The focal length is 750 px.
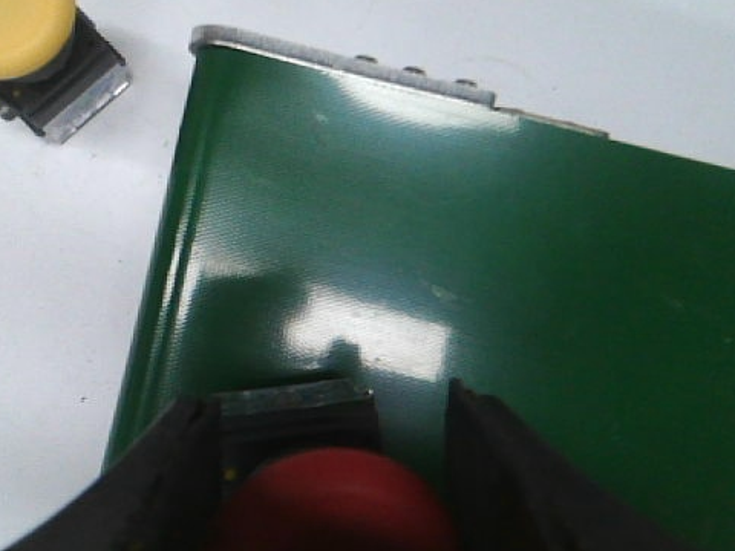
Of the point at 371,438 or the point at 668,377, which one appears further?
the point at 668,377

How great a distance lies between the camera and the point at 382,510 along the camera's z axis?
10.8 cm

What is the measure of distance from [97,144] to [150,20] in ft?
0.15

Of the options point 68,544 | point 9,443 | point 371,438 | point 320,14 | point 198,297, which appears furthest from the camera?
point 320,14

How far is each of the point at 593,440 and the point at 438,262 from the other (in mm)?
62

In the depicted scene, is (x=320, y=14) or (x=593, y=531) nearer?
(x=593, y=531)

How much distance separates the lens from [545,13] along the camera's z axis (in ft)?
0.92

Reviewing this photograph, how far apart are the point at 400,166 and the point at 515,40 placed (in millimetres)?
108

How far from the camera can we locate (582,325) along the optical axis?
203 millimetres

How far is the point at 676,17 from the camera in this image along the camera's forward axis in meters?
0.29

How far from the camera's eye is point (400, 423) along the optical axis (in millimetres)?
195

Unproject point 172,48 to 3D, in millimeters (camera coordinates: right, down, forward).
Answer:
(-68, -79, 259)

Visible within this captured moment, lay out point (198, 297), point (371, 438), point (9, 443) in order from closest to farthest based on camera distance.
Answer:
point (371, 438), point (198, 297), point (9, 443)

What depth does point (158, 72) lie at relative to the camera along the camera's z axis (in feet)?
0.84

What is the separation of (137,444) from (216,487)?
24mm

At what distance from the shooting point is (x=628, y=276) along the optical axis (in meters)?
0.20

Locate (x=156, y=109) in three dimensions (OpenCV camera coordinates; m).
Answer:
(-0.073, -0.057, 0.257)

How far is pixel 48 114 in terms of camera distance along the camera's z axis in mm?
224

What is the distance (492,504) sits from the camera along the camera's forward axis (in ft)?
0.34

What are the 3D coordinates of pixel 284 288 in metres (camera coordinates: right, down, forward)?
(-0.021, 0.003, 0.191)

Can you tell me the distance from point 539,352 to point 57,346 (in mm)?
157

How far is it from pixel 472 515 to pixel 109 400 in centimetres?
17.1

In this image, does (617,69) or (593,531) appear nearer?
(593,531)
